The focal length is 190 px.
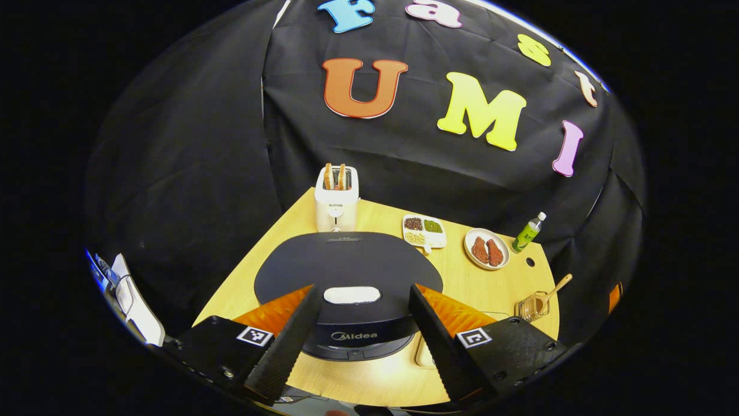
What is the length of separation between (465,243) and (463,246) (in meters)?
0.02

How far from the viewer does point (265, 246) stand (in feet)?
1.54

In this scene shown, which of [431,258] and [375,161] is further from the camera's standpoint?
[375,161]

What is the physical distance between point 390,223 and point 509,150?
58.3cm

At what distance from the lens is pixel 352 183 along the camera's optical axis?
0.53 m

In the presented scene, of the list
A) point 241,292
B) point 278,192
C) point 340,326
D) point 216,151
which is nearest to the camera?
point 340,326

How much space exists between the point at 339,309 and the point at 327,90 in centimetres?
75.3

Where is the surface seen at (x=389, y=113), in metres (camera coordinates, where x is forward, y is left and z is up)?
(0.607, -0.069, 0.387)

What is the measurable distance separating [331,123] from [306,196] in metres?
0.34

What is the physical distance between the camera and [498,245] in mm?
558

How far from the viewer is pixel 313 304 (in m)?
0.12

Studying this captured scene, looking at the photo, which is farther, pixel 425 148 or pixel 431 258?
pixel 425 148

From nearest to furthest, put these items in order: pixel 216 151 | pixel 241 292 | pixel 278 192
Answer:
pixel 241 292 < pixel 216 151 < pixel 278 192

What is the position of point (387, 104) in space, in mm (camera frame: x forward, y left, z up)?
(587, -64, 424)

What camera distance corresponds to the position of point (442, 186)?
0.72 m

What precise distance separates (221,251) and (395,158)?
91.4cm

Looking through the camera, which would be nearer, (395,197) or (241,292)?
(241,292)

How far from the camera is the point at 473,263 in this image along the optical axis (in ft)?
1.65

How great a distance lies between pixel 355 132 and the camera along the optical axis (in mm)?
669

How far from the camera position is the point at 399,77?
50.7 cm

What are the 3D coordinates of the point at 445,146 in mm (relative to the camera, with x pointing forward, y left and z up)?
(636, -281, 263)

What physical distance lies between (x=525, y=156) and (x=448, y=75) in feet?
1.53

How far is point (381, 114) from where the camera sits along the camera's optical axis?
0.62m
